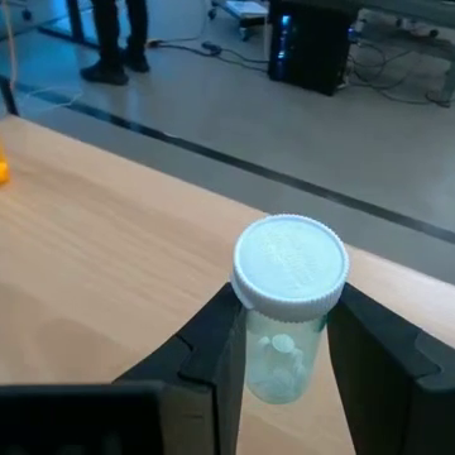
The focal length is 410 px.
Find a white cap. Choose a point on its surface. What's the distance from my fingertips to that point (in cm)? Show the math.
Where the fingertips would meet: at (291, 297), depth ≈ 10.9 cm
White cap: at (291, 259), depth ≈ 9.0 cm
Ahead = object depth − fingertip depth = 9.0 − 10.9 = -1.9 cm
Right of the fingertips ≈ -0.2 cm
Down from the fingertips ≈ -1.1 cm
Straight-line distance = √(ahead² + right² + down²) = √((-1.9)² + (-0.2)² + (-1.1)²) = 2.2 cm
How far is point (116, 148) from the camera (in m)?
2.026
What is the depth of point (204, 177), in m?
1.901
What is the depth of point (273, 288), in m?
0.085
